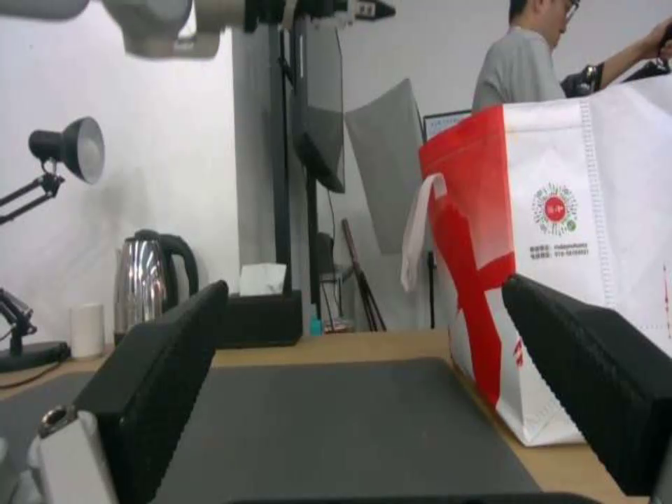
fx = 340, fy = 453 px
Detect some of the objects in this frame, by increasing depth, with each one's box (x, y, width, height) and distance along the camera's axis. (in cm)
red and white bag: [402, 77, 270, 369]; 36.6 cm
dark gray mat: [0, 360, 538, 144]; 42.4 cm
black desk lamp: [0, 118, 104, 255]; 78.0 cm
white cup: [70, 304, 35, 55]; 81.0 cm
black tissue box: [218, 291, 85, 58]; 83.9 cm
silver electric kettle: [113, 230, 86, 114]; 84.3 cm
black monitor: [292, 18, 53, 175]; 101.4 cm
gray fabric panel: [345, 79, 78, 175]; 176.8 cm

